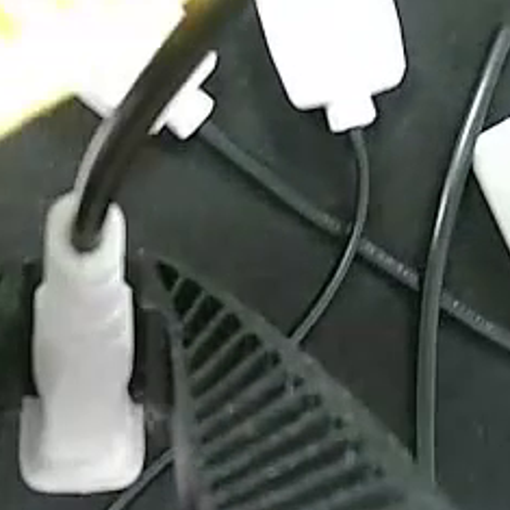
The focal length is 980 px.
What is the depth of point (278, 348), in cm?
11.2
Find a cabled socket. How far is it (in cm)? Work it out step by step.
Location: (81, 398)
Opposite edges: (31, 342), (133, 342)
Apparent span = 133 - 31 = 102 px
Physical span ≈ 1.3 cm
Depth = focal length · physical span / apparent span = 980 · 1.3 / 102 = 12.5 cm
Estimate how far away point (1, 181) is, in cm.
24.5
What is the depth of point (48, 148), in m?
0.248
